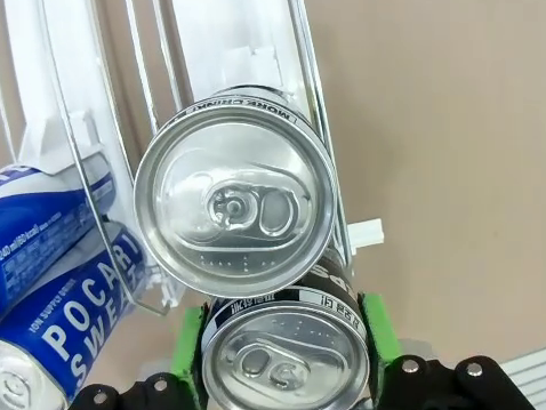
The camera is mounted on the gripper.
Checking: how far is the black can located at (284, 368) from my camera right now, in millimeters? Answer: 120 mm
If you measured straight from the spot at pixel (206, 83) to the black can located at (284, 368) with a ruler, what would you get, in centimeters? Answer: 17.1 cm
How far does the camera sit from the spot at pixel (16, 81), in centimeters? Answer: 23.5 cm
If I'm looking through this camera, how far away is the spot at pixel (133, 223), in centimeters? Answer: 25.9 cm
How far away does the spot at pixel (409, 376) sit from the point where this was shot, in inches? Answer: 3.8 in
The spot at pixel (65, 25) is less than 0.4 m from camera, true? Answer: yes
